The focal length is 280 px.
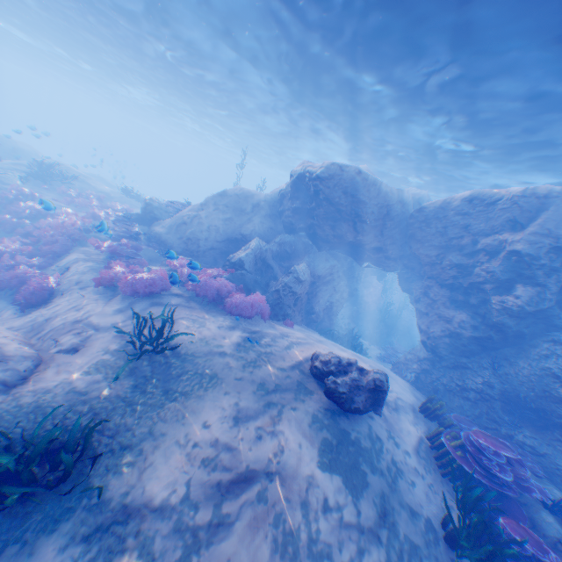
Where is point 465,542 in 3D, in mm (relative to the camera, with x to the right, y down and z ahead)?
(3233, 4569, 4914)

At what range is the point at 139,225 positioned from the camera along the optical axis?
14148 mm

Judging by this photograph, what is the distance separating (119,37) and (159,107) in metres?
19.8

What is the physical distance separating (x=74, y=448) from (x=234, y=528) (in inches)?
106

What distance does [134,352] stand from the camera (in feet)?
22.0

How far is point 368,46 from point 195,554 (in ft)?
49.7

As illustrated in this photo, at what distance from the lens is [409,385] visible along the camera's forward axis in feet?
36.8

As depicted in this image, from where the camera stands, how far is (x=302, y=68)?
14047mm

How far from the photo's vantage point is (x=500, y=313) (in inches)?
375

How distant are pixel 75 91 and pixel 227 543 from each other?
7624cm

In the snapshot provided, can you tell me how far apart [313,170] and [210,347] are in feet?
28.8

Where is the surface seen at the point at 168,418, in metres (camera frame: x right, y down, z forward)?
(-2.12, 2.58, 5.27)

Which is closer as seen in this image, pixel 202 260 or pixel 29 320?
pixel 29 320

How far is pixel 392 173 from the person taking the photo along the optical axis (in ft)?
82.7

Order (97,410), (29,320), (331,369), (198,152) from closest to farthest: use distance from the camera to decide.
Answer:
(97,410) → (331,369) → (29,320) → (198,152)

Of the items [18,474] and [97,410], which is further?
[97,410]

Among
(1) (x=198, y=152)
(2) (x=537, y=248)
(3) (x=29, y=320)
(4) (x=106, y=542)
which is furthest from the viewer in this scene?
(1) (x=198, y=152)

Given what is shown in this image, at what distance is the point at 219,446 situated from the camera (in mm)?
5012

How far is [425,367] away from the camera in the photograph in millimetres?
11844

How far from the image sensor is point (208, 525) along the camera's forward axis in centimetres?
413

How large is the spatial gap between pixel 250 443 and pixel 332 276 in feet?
33.8

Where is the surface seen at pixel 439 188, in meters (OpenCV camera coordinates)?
(13.55, -7.92, 24.02)

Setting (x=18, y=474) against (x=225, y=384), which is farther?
(x=225, y=384)
